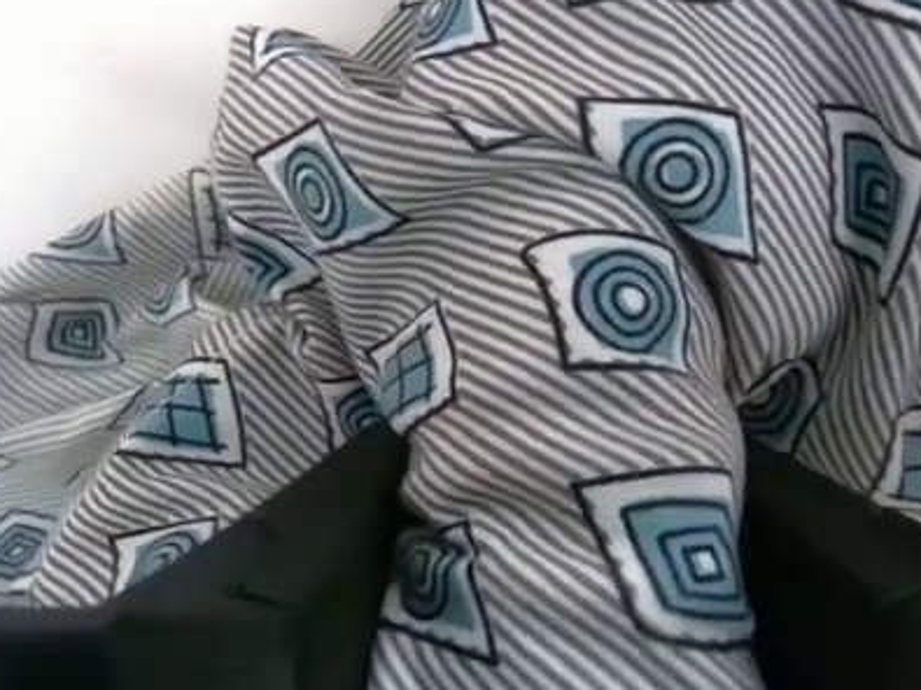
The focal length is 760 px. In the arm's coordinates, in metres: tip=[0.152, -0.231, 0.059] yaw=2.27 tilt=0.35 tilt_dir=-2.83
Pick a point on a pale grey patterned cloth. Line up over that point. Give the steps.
Pale grey patterned cloth: pixel (630, 259)
Spot straight below the gripper: (560, 460)
Gap right in the picture ~ 0.001 m
Gap up in the picture ~ 0.027 m
Picture right, in the arm's axes = (cos(yaw), sin(yaw)) = (cos(2.27), sin(2.27)) = (-0.644, 0.765)
Picture up, in the arm's axes = (-sin(yaw), cos(yaw)) = (-0.765, -0.644)
Move = gap right * picture right + gap up * picture up = 0.001 * (-0.644, 0.765) + 0.027 * (-0.765, -0.644) = (-0.021, -0.017) m
Goal = tip + move = (0.152, -0.231) + (-0.021, -0.017) = (0.131, -0.248) m
Length of the move = sqrt((-0.021)**2 + (-0.017)**2) = 0.027 m
Lined up before moving (within 0.02 m)? 0.027 >= 0.02, so no
